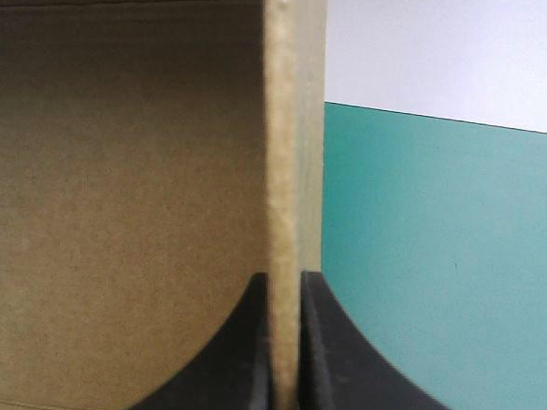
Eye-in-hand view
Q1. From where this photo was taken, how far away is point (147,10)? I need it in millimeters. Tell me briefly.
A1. In this image, the depth of point (147,10) is roughly 169 mm.

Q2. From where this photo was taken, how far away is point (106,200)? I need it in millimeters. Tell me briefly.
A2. In this image, the depth of point (106,200) is roughly 185 mm.

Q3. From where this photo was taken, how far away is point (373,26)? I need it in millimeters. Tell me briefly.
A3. In this image, the depth of point (373,26) is roughly 645 mm.

